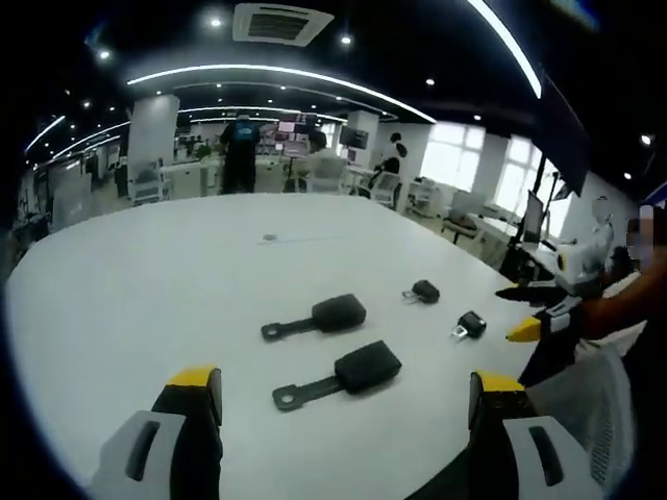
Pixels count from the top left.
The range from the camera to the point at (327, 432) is 18.4 centimeters.
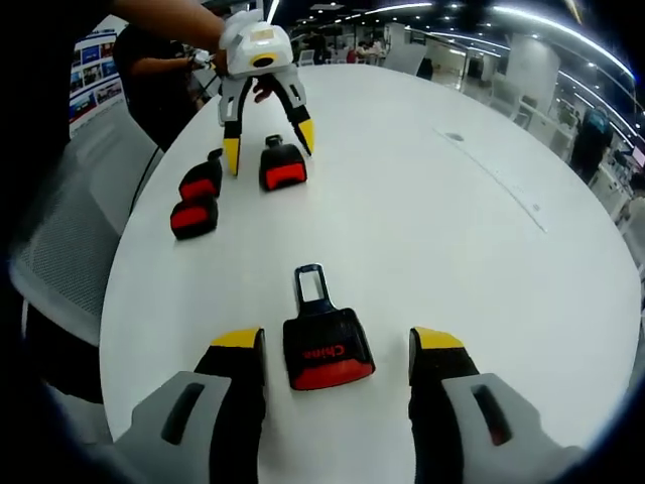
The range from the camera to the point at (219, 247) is 19.7 centimeters.
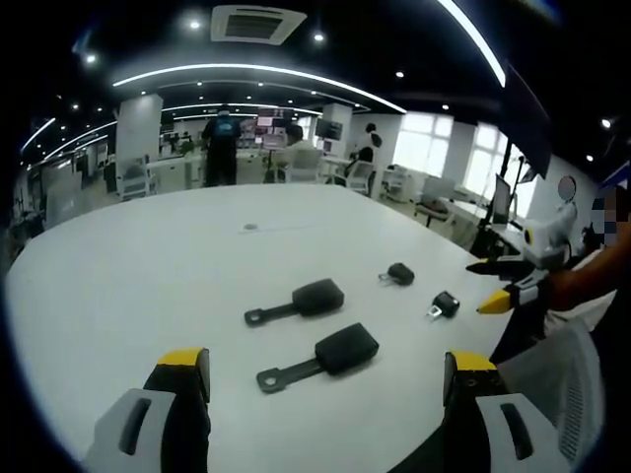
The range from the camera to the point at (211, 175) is 221.3 centimeters.
